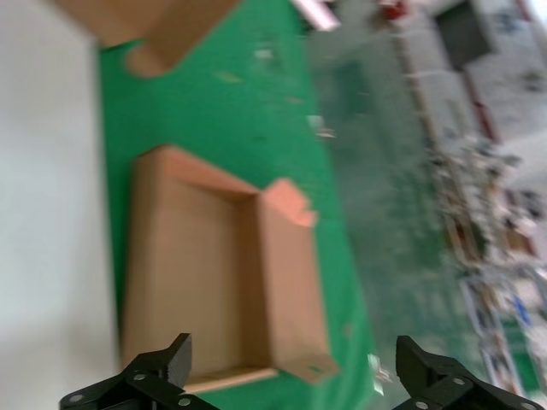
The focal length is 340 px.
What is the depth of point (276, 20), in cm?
85.6
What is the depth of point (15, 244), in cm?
26.4
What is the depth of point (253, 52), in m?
0.706
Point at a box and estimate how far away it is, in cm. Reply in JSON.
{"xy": [223, 272], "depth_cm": 43.9}
